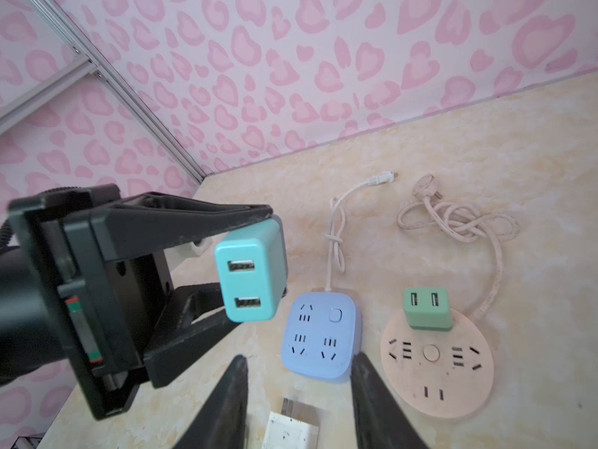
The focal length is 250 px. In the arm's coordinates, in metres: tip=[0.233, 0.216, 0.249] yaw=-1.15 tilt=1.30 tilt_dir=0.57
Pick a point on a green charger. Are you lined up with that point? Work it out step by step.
Green charger: at (427, 308)
Going straight down, the gripper lands at: (410, 446)
Error right in the picture ≈ 0.057 m
Error up in the picture ≈ 0.084 m
Picture right, in the arm's axes = (cos(yaw), sin(yaw)) = (cos(-1.15), sin(-1.15)) = (0.408, -0.913)
Picture up, in the arm's axes = (-sin(yaw), cos(yaw)) = (0.913, 0.408)
Move = error right · picture right + error up · picture up = 0.057 · (0.408, -0.913) + 0.084 · (0.913, 0.408) = (0.100, -0.018) m
Goal = tip + move = (0.233, 0.216) + (0.100, -0.018) = (0.333, 0.198) m
Length of the move = √(0.100² + (-0.018)²) = 0.102 m
Lined up (within 0.02 m)? 0.102 ≥ 0.02, so no
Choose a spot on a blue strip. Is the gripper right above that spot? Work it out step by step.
Blue strip: at (319, 339)
Going straight down, the gripper lands at: (410, 446)
Error right in the picture ≈ -0.071 m
Error up in the picture ≈ 0.099 m
Picture right, in the arm's axes = (cos(yaw), sin(yaw)) = (cos(-1.15), sin(-1.15)) = (0.408, -0.913)
Picture up, in the arm's axes = (-sin(yaw), cos(yaw)) = (0.913, 0.408)
Move = error right · picture right + error up · picture up = -0.071 · (0.408, -0.913) + 0.099 · (0.913, 0.408) = (0.061, 0.105) m
Goal = tip + move = (0.233, 0.216) + (0.061, 0.105) = (0.294, 0.321) m
Length of the move = √(0.061² + 0.105²) = 0.121 m
Lined up (within 0.02 m)? 0.121 ≥ 0.02, so no
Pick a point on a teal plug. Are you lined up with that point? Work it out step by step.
Teal plug: at (251, 271)
Going straight down, the gripper lands at: (410, 446)
Error right in the picture ≈ -0.014 m
Error up in the picture ≈ 0.037 m
Picture right, in the arm's axes = (cos(yaw), sin(yaw)) = (cos(-1.15), sin(-1.15)) = (0.408, -0.913)
Picture up, in the arm's axes = (-sin(yaw), cos(yaw)) = (0.913, 0.408)
Move = error right · picture right + error up · picture up = -0.014 · (0.408, -0.913) + 0.037 · (0.913, 0.408) = (0.028, 0.028) m
Goal = tip + move = (0.233, 0.216) + (0.028, 0.028) = (0.261, 0.244) m
Length of the move = √(0.028² + 0.028²) = 0.040 m
Lined up (within 0.02 m)? 0.040 ≥ 0.02, so no
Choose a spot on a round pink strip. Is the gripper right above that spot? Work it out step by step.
Round pink strip: at (437, 365)
Going straight down, the gripper lands at: (410, 446)
Error right in the picture ≈ 0.048 m
Error up in the picture ≈ 0.052 m
Picture right, in the arm's axes = (cos(yaw), sin(yaw)) = (cos(-1.15), sin(-1.15)) = (0.408, -0.913)
Picture up, in the arm's axes = (-sin(yaw), cos(yaw)) = (0.913, 0.408)
Move = error right · picture right + error up · picture up = 0.048 · (0.408, -0.913) + 0.052 · (0.913, 0.408) = (0.067, -0.023) m
Goal = tip + move = (0.233, 0.216) + (0.067, -0.023) = (0.300, 0.193) m
Length of the move = √(0.067² + (-0.023)²) = 0.071 m
Lined up (within 0.02 m)? 0.071 ≥ 0.02, so no
